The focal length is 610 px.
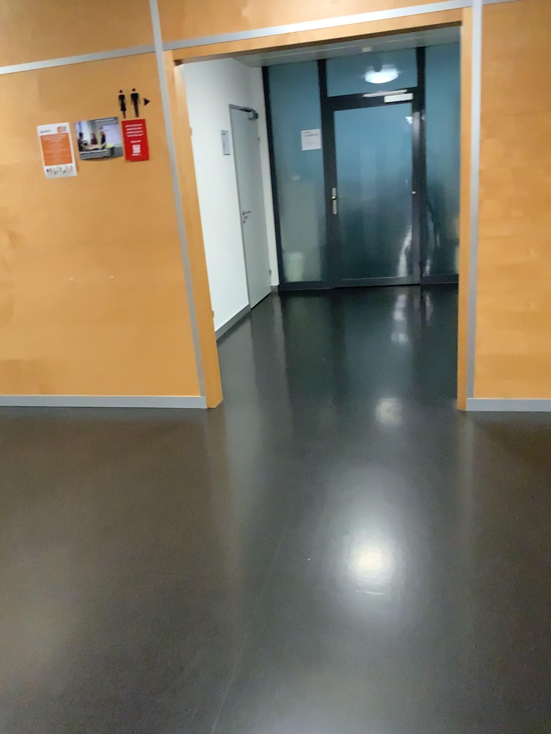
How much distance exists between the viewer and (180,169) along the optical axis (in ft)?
11.3

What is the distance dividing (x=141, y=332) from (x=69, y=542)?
160cm

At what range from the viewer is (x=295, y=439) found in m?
3.31

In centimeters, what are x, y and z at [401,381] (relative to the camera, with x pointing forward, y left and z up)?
(402, -84, -15)

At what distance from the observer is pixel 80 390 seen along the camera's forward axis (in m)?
4.05

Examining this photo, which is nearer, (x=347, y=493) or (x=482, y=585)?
(x=482, y=585)

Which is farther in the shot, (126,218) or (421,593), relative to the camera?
(126,218)

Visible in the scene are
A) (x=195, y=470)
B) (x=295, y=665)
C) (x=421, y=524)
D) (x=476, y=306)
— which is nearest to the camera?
(x=295, y=665)

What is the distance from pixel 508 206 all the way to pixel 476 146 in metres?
0.35

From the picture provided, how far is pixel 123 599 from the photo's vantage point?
2.14 metres

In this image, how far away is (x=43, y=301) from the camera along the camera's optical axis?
391cm

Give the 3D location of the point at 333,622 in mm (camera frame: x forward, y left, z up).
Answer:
(1939, -187, -842)

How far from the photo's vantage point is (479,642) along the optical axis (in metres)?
1.81

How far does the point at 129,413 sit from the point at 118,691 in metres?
2.27

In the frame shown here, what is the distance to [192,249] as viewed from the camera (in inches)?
143

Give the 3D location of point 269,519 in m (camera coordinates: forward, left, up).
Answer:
(2.56, 0.02, -0.68)

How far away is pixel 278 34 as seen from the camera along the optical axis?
3.11 meters

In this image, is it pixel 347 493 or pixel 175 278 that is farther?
pixel 175 278

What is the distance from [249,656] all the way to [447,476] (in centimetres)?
134

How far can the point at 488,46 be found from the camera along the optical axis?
2.92m

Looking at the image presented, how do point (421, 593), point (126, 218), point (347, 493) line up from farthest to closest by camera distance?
point (126, 218) > point (347, 493) > point (421, 593)

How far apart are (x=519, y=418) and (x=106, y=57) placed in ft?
9.91

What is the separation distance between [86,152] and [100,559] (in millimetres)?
2336
